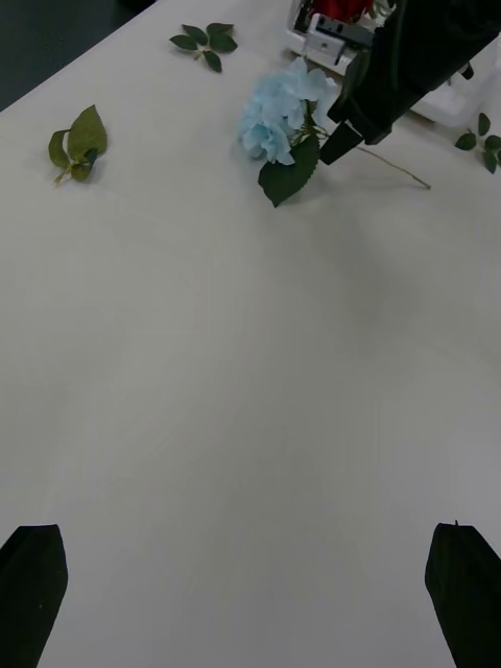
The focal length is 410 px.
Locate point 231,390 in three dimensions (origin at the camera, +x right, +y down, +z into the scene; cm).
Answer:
(-1.6, 5.4, 39.4)

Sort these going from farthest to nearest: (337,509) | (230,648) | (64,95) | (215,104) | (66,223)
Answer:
(215,104) → (64,95) → (66,223) → (337,509) → (230,648)

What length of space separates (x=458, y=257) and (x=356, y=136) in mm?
238

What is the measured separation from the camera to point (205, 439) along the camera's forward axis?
0.366 m

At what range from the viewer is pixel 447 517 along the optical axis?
0.389 metres

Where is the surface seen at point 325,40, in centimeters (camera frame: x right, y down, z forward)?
(8.0, -30.7, 42.2)

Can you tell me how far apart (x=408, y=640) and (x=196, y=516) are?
0.201 metres

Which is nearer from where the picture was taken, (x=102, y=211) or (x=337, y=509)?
(x=337, y=509)

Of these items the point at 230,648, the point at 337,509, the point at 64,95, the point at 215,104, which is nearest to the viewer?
the point at 230,648

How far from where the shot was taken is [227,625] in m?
0.304

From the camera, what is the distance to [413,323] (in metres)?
0.494

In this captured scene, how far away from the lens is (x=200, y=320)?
0.421 metres

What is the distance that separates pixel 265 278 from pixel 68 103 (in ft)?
1.135

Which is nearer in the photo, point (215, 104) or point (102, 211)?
point (102, 211)

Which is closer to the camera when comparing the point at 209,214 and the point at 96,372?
the point at 96,372

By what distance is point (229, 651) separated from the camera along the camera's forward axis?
0.297 m

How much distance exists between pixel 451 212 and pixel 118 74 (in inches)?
20.78

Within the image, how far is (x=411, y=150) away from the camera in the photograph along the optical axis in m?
0.674

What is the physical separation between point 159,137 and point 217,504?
17.90 inches

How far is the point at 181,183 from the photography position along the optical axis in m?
0.505

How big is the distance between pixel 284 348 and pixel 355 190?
11.54 inches

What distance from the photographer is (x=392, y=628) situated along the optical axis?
33.2cm

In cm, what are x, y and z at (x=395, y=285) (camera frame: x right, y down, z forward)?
(18.5, -6.2, 51.5)
